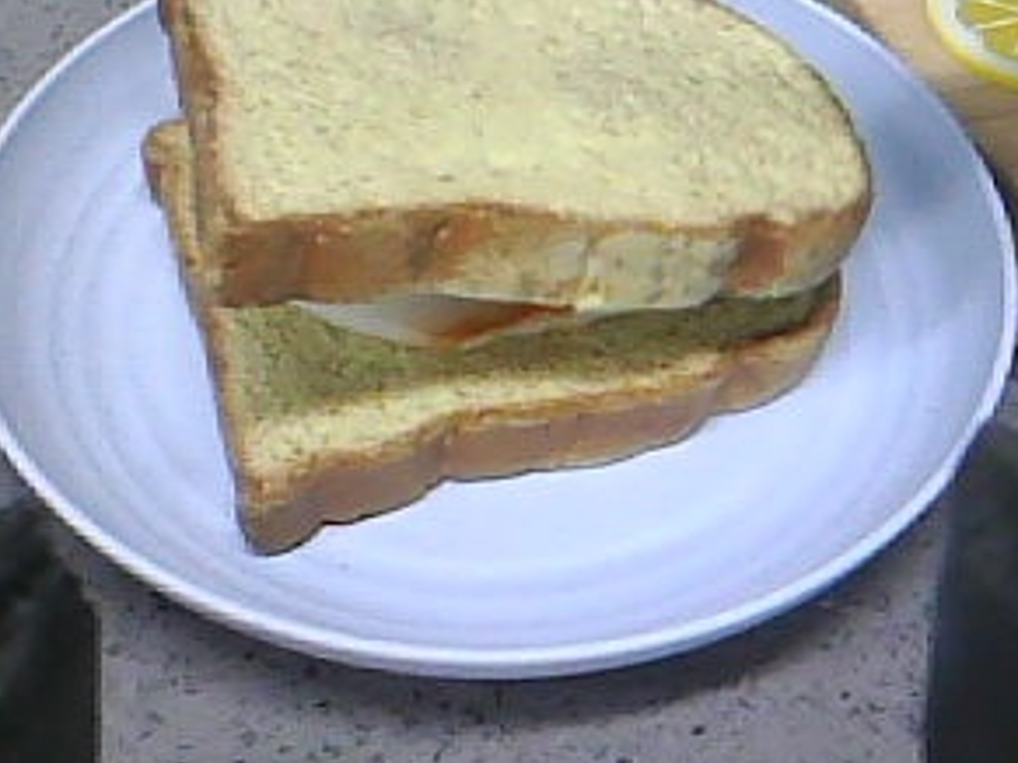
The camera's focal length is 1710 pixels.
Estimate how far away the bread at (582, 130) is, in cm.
35.8
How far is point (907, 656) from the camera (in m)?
0.326
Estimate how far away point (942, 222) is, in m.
0.383
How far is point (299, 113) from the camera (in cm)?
32.4
